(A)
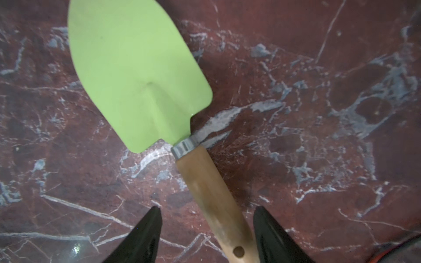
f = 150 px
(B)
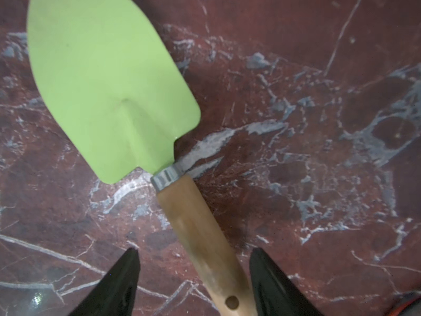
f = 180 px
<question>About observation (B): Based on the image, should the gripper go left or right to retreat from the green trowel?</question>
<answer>right</answer>
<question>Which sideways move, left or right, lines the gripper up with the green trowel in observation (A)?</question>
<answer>left</answer>
